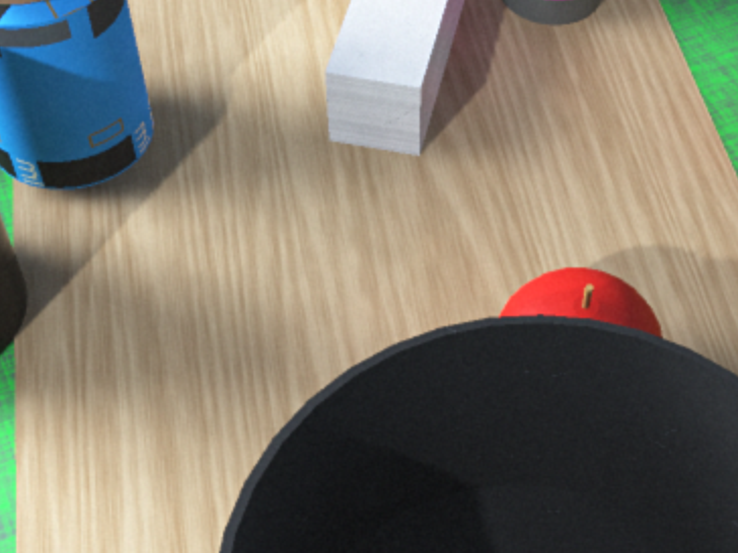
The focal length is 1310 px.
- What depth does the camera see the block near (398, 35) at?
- It's about 53.7 cm away.
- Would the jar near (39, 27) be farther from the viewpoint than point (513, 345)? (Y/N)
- Y
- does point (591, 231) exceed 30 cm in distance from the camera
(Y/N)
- Y
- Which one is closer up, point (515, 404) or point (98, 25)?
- Point (515, 404) is the nearer one.
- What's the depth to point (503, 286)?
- Roughly 50.5 cm.
